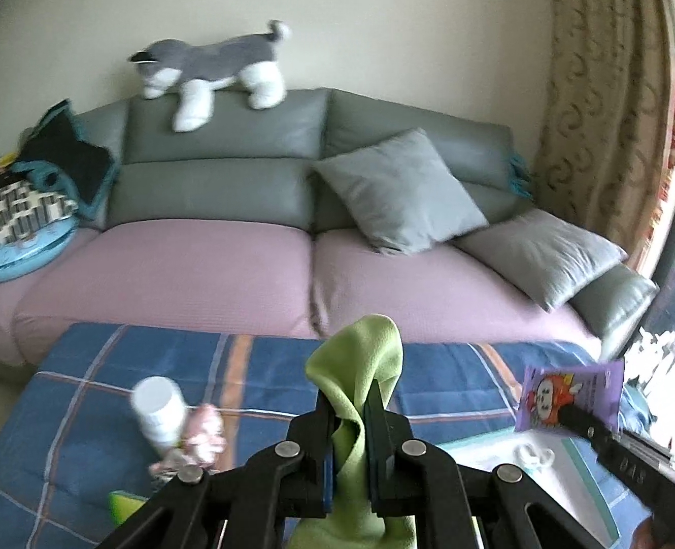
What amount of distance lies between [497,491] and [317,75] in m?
1.340

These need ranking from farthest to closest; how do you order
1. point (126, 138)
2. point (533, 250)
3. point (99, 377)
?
point (126, 138) → point (533, 250) → point (99, 377)

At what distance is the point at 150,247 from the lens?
72.3cm

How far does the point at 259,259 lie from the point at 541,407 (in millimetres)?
658

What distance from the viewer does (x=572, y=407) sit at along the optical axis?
0.547 feet

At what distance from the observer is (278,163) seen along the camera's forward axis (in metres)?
0.995

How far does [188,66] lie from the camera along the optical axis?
0.850m

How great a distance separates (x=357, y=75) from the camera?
1095 millimetres

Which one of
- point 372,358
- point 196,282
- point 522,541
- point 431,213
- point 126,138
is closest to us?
point 522,541

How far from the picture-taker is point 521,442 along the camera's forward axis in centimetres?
33.0

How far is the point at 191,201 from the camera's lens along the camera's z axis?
0.918m

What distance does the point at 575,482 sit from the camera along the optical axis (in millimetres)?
257

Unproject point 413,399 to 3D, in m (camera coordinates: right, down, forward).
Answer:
(0.106, 0.172, 0.398)

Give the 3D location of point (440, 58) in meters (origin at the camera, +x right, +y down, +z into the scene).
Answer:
(0.444, -0.979, 1.090)

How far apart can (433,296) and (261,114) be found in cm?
83.1

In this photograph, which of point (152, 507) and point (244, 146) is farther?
point (244, 146)

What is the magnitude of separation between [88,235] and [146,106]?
1.722 feet

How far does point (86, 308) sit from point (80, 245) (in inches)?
16.84

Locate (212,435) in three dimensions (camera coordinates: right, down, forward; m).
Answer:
(-0.126, 0.157, 0.263)

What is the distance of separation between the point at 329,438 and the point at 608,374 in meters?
0.215

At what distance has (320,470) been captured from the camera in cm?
6.9

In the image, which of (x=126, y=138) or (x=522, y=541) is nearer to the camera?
(x=522, y=541)

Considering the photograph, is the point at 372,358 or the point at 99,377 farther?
the point at 99,377
